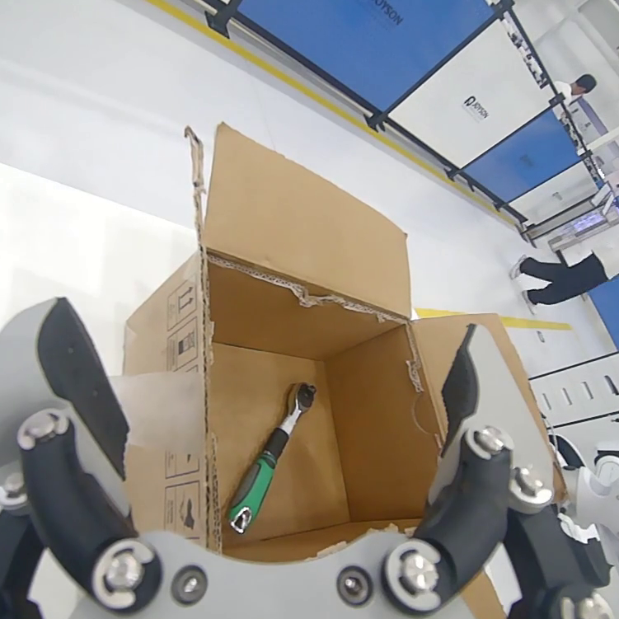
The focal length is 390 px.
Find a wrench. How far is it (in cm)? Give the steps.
Position in the image: (272, 453)
Edge pixels: (233, 530), (306, 383)
Size in the image = sqrt((306 - 233)^2 + (530 - 383)^2) = 164 px
Physical size: about 19.8 cm
Depth = focal length * physical size / size in the image = 390 * 19.8 / 164 = 47.1 cm
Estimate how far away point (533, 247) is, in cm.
512.9
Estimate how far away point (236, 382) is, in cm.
47.4
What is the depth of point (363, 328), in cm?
49.8
